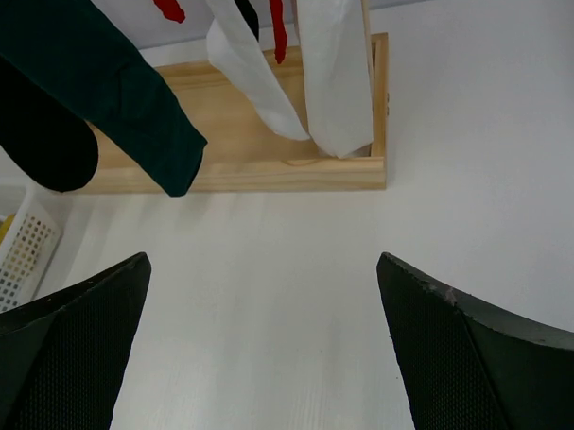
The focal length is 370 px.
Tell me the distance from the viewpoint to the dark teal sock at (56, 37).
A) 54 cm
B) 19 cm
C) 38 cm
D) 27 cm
D) 27 cm

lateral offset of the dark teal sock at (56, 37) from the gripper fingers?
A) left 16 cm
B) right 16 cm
A) left 16 cm

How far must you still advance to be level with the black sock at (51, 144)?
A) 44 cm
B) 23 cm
B) 23 cm

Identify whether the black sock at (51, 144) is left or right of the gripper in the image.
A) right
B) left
B) left

